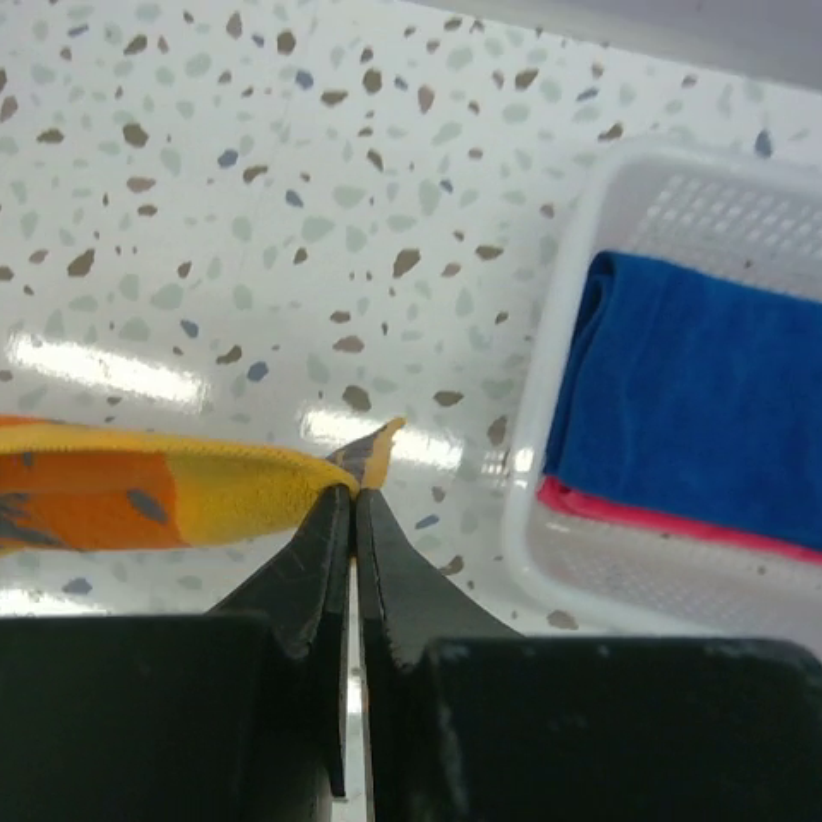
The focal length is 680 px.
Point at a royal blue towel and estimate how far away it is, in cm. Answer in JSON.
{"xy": [725, 403], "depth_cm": 41.8}
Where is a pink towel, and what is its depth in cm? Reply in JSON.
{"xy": [560, 497], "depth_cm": 42.2}
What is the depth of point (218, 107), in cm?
48.8
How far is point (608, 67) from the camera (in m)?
0.487
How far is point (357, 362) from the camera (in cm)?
46.6
